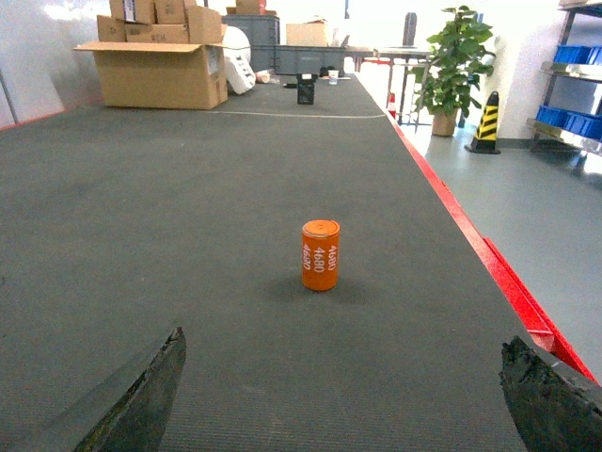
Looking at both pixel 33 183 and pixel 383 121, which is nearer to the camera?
pixel 33 183

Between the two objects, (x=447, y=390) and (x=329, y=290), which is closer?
(x=447, y=390)

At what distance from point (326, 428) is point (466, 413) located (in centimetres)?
12.1

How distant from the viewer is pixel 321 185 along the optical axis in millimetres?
802

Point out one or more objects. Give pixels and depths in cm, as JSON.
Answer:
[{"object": "orange cap", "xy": [321, 255], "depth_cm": 44.1}]

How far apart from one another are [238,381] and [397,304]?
0.20 metres

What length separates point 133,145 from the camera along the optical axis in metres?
1.05

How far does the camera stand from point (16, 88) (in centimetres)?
128.5

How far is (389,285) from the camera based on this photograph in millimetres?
481

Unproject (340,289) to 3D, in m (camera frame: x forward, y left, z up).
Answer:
(0.469, -0.042, -0.069)

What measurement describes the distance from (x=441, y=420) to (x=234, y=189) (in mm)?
584

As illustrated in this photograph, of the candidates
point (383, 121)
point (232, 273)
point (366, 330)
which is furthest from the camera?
point (383, 121)

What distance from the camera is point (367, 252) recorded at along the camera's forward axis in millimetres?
555

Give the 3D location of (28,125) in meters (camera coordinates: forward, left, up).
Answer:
(1.243, 0.925, 0.361)

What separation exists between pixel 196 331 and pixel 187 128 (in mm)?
998

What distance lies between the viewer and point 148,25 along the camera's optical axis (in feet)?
4.81

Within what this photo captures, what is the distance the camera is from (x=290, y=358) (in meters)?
0.37

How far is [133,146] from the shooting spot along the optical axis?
104.1 cm
